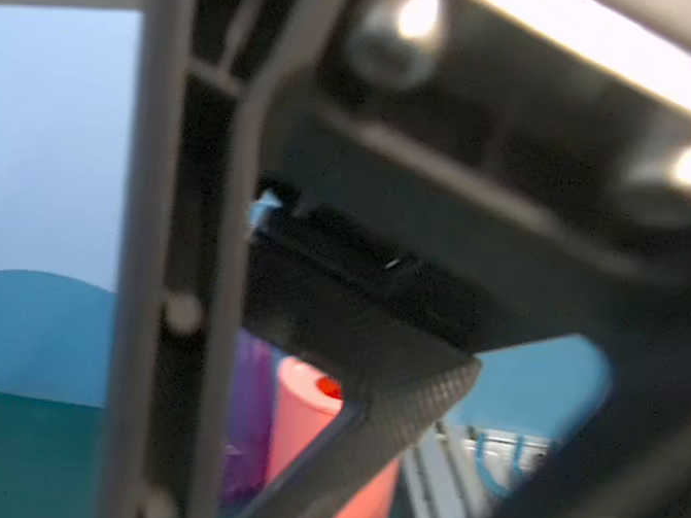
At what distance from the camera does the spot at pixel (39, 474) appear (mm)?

515 millimetres

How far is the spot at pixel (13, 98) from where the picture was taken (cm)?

58.4 centimetres

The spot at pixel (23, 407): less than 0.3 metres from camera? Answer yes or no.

no

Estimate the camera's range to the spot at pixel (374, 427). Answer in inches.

4.9 inches

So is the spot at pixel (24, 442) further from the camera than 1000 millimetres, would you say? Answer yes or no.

no

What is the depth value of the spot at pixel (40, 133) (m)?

0.597 metres

